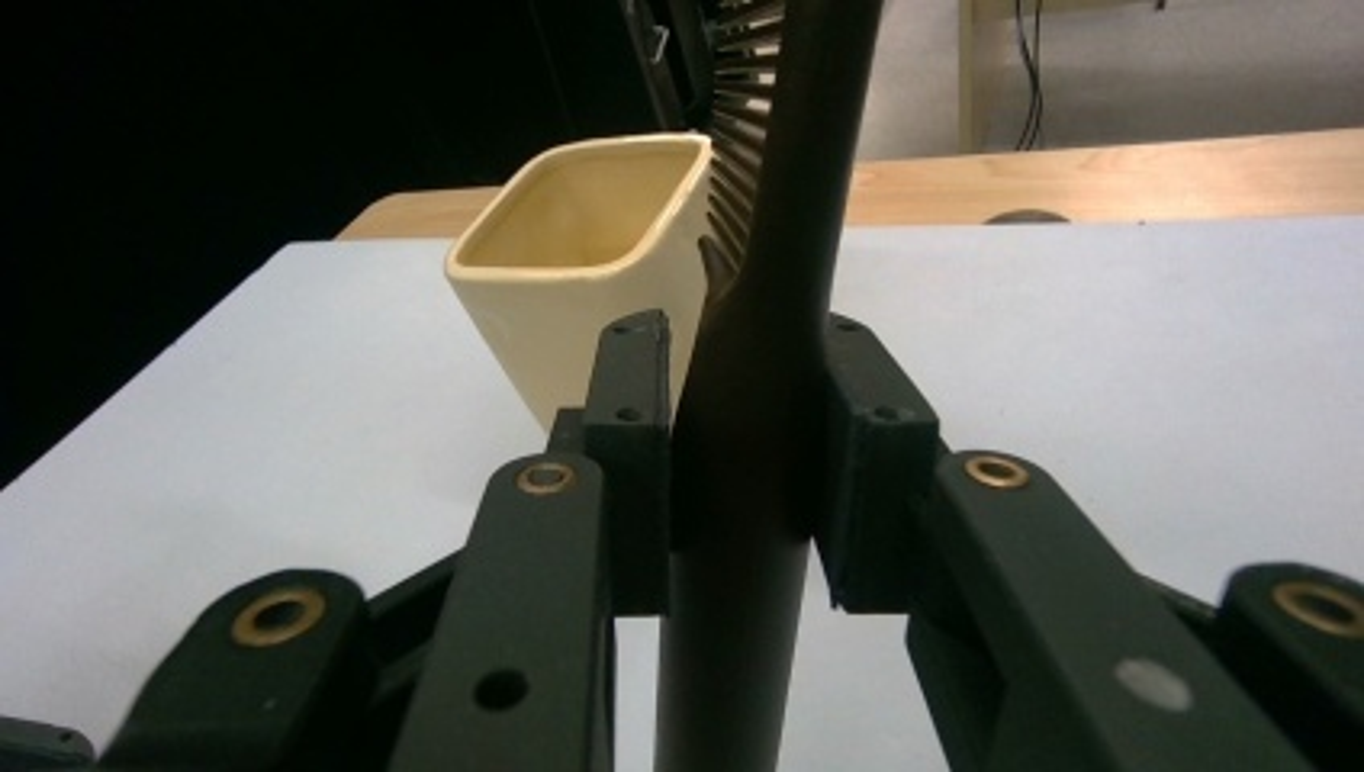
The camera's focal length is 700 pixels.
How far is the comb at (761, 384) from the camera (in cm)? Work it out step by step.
Actual size ≈ 1.8 cm
Edges: (685, 377), (826, 391)
Size in pixels = √((826 - 685)² + (391 - 377)²) = 142 px
Depth = focal length × actual size / size in pixels = 700 × 1.8 / 142 = 8.9 cm
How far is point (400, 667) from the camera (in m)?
0.07
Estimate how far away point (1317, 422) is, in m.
0.23
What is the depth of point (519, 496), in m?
0.07
